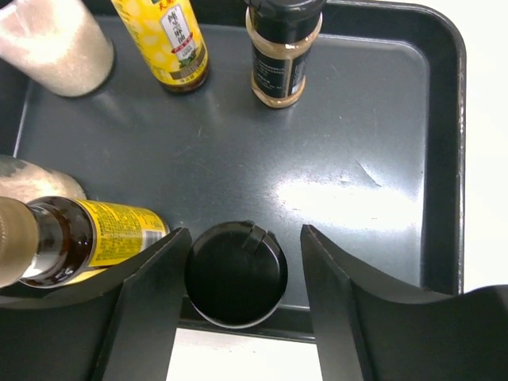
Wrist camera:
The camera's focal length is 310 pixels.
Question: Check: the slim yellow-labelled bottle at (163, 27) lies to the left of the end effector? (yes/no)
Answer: yes

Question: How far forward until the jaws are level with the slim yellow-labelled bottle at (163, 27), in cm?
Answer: 9.7 cm

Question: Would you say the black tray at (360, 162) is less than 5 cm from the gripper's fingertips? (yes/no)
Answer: no

